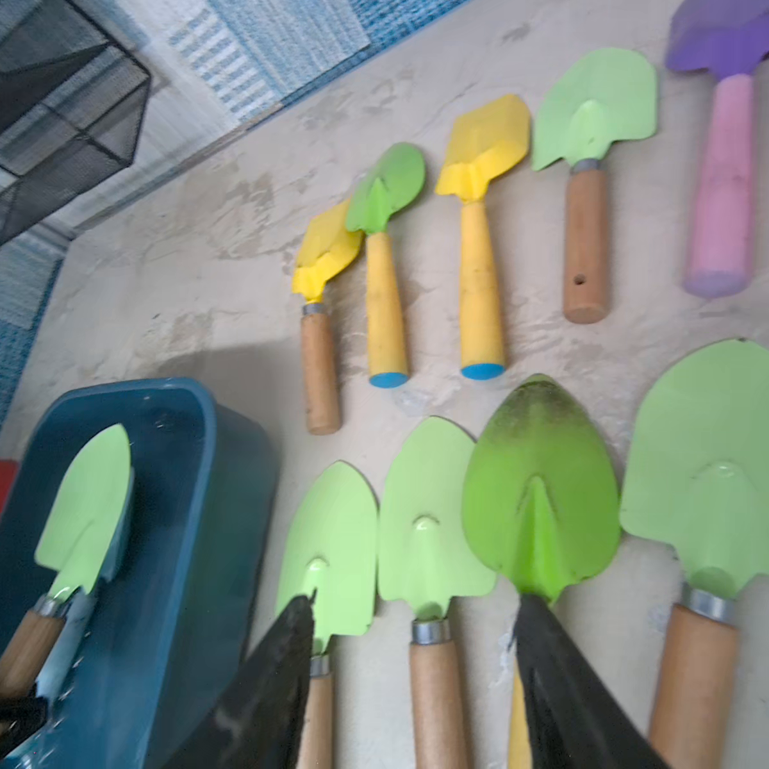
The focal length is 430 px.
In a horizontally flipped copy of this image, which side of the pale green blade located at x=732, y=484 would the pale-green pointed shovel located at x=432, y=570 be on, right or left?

right

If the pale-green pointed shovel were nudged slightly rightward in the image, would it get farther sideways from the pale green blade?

no

